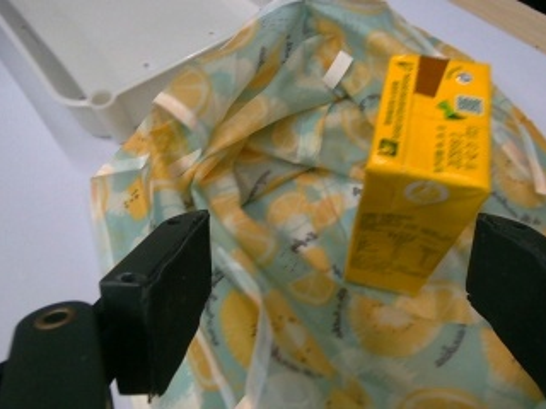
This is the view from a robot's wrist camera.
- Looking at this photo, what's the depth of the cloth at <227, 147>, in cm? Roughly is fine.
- 21 cm
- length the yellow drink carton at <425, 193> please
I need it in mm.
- 114 mm
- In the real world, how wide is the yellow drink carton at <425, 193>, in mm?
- 40 mm
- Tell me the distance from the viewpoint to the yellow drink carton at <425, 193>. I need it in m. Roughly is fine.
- 0.13 m
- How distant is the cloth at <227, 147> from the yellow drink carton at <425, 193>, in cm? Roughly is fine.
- 12 cm
